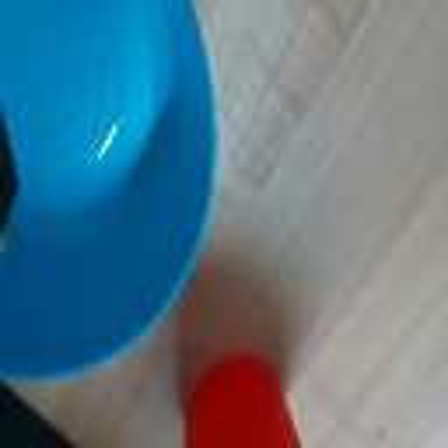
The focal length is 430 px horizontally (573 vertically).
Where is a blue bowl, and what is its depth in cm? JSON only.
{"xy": [96, 166], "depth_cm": 17.5}
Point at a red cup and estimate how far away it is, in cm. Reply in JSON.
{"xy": [243, 407], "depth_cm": 18.8}
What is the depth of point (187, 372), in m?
0.216
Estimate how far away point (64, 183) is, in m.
0.174
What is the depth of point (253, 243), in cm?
19.7
